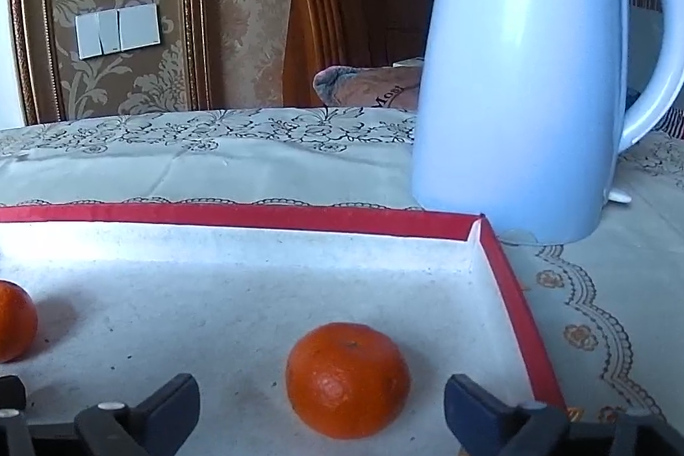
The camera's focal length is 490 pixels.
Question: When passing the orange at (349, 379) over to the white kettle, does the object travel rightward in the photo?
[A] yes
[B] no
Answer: A

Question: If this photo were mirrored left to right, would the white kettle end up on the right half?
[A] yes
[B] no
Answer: B

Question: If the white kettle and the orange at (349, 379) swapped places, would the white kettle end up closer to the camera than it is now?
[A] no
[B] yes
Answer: B

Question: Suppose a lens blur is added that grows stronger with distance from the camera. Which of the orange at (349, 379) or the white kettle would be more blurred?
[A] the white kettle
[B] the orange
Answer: A

